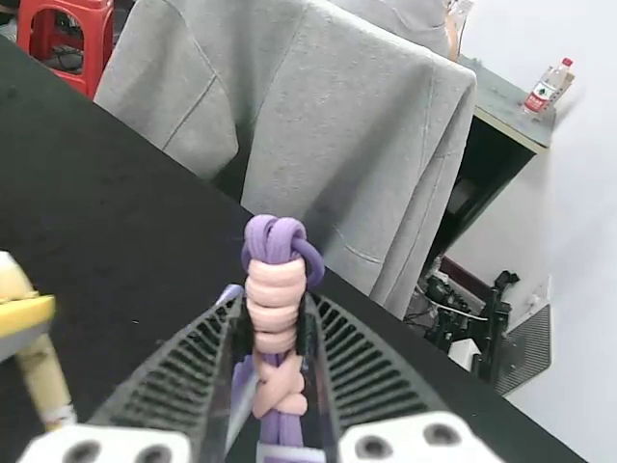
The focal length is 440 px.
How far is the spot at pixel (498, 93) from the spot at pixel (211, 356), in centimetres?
Straight line: 180.2 centimetres.
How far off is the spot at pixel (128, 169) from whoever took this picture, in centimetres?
Its depth is about 54.2 centimetres.
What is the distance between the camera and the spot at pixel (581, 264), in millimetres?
Depth: 1268 millimetres.
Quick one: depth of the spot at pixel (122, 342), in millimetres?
Somewhere near 384 millimetres.
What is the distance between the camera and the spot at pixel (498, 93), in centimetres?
The spot at pixel (498, 93) sits about 164.8 centimetres away.
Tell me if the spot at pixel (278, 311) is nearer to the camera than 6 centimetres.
no
